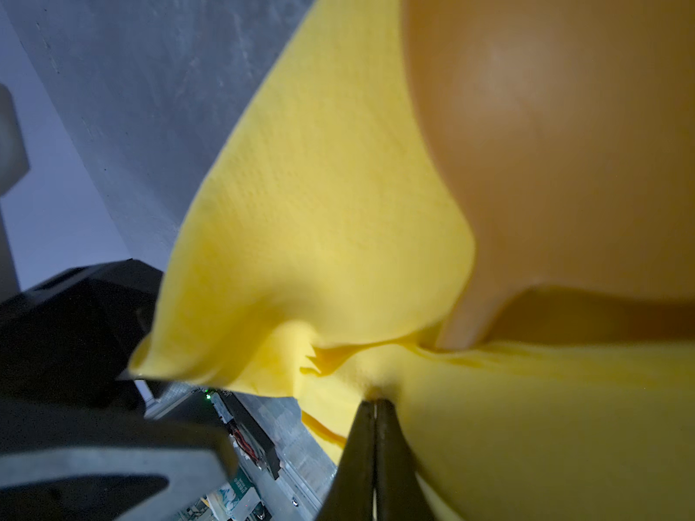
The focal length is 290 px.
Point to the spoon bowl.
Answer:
[606,157]

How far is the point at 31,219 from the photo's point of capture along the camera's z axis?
1.396 feet

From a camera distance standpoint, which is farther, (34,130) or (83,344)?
(34,130)

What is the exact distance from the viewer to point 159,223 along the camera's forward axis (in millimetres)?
228

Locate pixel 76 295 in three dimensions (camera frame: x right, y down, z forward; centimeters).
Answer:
(-10.7, 1.3, 12.8)

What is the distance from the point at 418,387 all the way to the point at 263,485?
576mm

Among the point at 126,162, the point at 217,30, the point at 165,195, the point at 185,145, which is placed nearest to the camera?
the point at 217,30

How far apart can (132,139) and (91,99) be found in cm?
6.8

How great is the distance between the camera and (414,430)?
7.7 cm

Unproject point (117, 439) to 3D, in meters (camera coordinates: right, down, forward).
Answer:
(-0.057, 0.042, 0.081)

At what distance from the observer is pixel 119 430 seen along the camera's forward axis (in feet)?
0.269

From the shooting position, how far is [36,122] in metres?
0.381

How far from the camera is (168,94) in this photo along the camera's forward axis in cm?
11.7

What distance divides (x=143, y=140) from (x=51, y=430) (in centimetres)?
13.6

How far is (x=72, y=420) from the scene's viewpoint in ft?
0.270

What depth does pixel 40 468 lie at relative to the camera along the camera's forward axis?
0.256 feet

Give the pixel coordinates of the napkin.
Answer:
[335, 203]

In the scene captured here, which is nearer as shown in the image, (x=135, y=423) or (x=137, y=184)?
(x=135, y=423)

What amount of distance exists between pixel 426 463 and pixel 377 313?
40 millimetres
